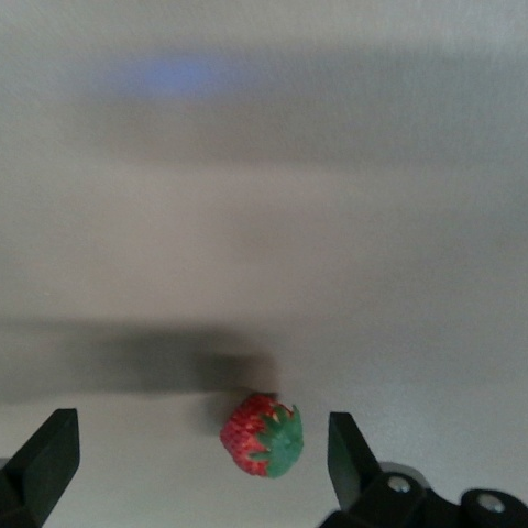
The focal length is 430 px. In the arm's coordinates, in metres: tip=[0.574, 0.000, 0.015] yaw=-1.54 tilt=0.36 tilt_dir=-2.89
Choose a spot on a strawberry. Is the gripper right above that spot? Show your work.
Strawberry: at (261, 435)
Going straight down, the gripper lands at: (206, 384)
Offset right in the image ~ 0.021 m
Offset up in the image ~ -0.009 m
Image right, in the arm's axes = (cos(yaw), sin(yaw)) = (cos(-1.54), sin(-1.54)) = (0.031, -1.000)
Image up, in the arm's axes = (-sin(yaw), cos(yaw)) = (1.000, 0.031)
Move = offset right * image right + offset up * image up = 0.021 * (0.031, -1.000) + (-0.009) * (1.000, 0.031) = (-0.008, -0.021) m
New position = tip + move = (0.574, 0.000) + (-0.008, -0.021) = (0.566, -0.021) m
Length of the move = sqrt((-0.008)**2 + (-0.021)**2) = 0.022 m
Lined up (within 0.02 m)? 0.022 >= 0.02, so no
